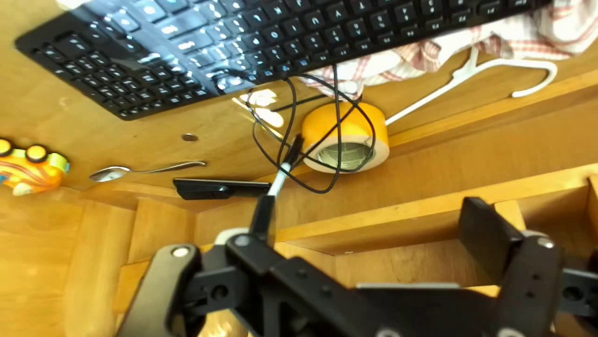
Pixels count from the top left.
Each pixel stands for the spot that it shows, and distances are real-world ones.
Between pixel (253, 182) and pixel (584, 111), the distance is 505 mm.
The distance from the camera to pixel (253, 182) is 646 mm.
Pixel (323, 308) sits 78 mm from the camera.
